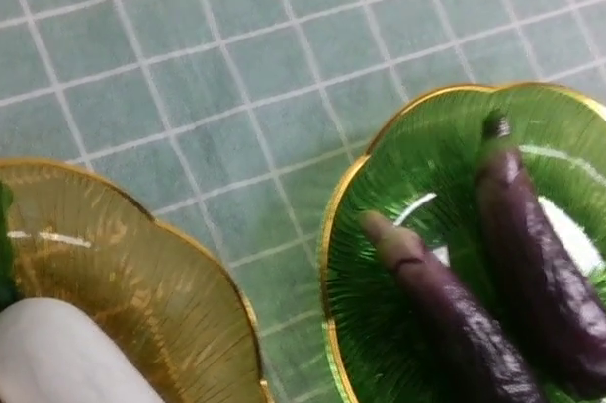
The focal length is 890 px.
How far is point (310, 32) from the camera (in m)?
0.519
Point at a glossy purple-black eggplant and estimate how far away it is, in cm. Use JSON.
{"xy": [501, 396], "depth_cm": 44.8}
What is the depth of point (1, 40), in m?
0.461
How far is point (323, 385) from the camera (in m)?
0.457
